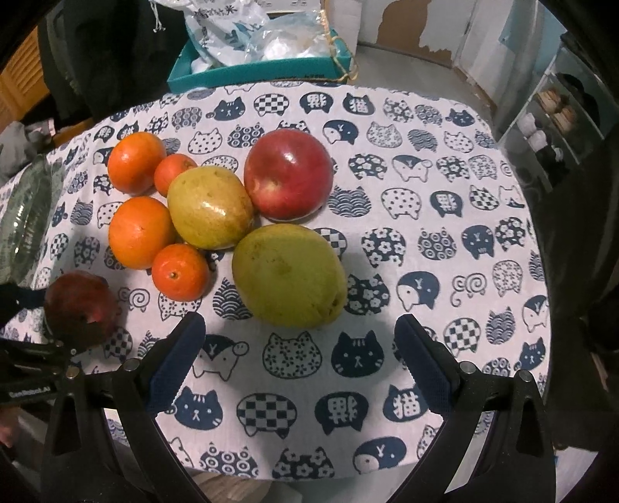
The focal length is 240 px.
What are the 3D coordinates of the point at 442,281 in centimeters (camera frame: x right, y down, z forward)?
(12.5, 2.7, 18.1)

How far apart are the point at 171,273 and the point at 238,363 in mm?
81

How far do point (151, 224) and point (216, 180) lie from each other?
6.2 centimetres

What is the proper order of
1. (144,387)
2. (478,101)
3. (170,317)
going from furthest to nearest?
1. (478,101)
2. (170,317)
3. (144,387)

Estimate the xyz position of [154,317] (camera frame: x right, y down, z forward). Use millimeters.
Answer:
(-125, 58, 173)

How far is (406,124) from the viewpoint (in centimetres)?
23.9

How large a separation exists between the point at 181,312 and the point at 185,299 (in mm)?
29

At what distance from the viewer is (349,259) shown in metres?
0.195

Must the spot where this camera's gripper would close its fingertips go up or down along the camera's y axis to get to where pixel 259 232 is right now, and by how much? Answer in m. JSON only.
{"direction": "up", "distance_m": 0.048}

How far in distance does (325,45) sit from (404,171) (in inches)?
12.42

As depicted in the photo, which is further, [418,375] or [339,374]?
[339,374]

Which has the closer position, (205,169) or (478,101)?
(205,169)

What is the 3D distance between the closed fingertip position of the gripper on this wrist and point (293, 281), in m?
0.020

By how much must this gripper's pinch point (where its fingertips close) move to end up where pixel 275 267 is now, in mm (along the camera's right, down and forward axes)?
(-14, -27, 1)

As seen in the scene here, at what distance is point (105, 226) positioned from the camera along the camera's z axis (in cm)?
19.6

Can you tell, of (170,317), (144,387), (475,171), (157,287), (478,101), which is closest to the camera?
(144,387)

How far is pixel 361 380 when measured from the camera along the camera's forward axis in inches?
6.01

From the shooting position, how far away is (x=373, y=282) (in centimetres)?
18.7

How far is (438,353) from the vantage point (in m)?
0.074

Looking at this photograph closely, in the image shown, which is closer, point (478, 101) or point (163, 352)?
point (163, 352)

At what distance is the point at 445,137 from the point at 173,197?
0.993 feet

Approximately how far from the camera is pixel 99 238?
0.626 ft

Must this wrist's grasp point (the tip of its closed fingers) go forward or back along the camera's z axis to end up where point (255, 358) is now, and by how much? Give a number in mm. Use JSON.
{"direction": "forward", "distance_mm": 30}

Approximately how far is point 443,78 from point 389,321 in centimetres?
156.6

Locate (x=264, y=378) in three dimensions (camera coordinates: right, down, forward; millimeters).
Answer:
(-25, 91, 151)

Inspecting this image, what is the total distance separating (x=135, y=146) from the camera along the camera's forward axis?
0.551 ft

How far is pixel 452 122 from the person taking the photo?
236mm
